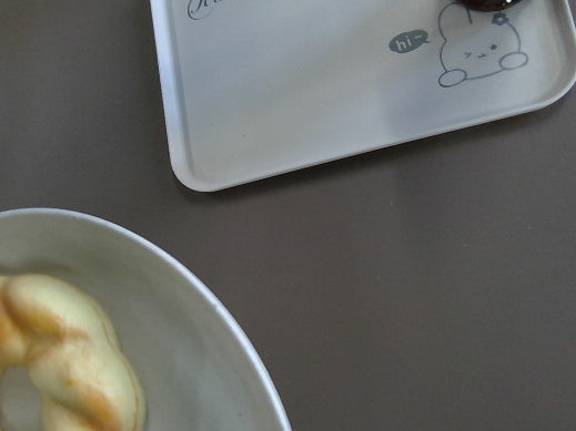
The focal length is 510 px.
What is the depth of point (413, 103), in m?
0.378
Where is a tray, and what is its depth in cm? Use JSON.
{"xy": [293, 77], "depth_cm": 41.3}
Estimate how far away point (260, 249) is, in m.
0.408
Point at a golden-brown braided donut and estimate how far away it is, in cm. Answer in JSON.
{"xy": [33, 321], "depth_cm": 17.4}
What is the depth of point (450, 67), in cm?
37.3
